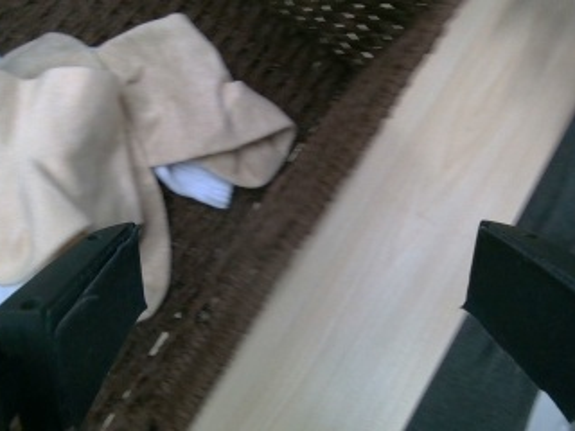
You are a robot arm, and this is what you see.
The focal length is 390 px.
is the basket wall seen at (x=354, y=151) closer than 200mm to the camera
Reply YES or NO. YES
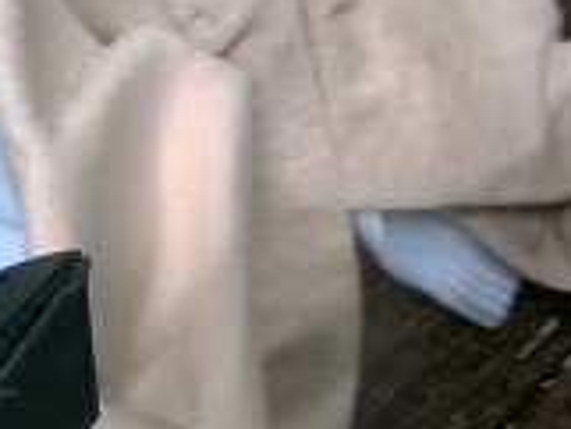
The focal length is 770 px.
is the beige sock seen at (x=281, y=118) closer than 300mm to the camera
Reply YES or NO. YES
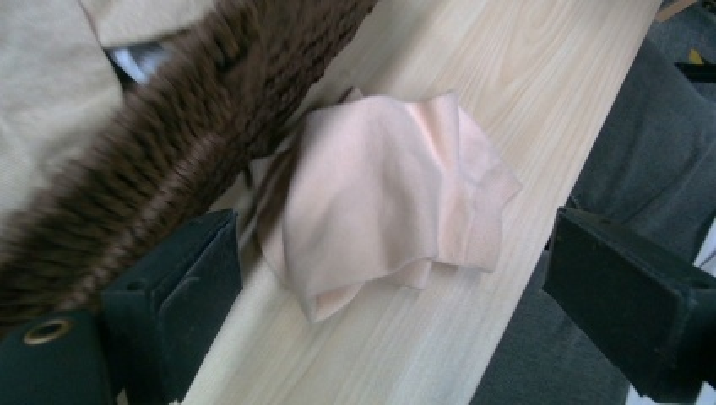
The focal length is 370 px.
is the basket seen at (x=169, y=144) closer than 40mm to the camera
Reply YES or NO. NO
